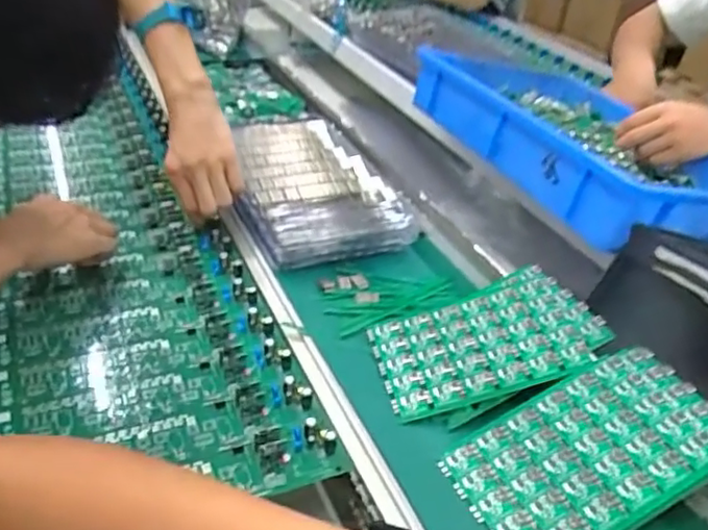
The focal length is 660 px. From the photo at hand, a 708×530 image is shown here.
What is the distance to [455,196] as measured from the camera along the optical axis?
1.07 meters

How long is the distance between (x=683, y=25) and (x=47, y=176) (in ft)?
3.32

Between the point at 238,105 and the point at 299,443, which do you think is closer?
the point at 299,443

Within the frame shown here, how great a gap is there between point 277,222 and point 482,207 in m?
0.38

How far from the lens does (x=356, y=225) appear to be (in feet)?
2.23

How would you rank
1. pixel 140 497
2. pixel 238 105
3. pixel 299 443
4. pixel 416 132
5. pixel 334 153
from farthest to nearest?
1. pixel 416 132
2. pixel 238 105
3. pixel 334 153
4. pixel 299 443
5. pixel 140 497

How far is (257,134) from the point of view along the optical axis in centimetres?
82.6

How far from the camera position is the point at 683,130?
0.80 metres

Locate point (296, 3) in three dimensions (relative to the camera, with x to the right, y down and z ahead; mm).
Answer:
(-120, -547, 1381)

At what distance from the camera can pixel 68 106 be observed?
20.28 inches

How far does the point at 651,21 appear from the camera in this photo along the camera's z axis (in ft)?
3.52

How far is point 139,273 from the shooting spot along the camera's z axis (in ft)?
2.19

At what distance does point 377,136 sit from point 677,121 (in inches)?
26.01

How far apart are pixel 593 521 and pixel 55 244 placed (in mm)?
474

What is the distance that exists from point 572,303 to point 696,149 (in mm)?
365

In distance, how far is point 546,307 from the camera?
0.58 m

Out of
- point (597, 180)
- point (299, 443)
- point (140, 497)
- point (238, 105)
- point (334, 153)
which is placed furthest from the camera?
point (238, 105)

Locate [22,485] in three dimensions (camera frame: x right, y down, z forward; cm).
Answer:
(-15.3, 10.2, 30.3)

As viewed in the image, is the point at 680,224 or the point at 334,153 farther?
the point at 334,153

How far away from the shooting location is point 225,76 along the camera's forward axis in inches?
42.42

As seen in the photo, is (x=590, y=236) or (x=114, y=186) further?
(x=114, y=186)

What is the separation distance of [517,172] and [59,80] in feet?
1.58

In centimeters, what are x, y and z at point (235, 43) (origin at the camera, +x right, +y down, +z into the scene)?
(-22.0, -41.1, 122.1)
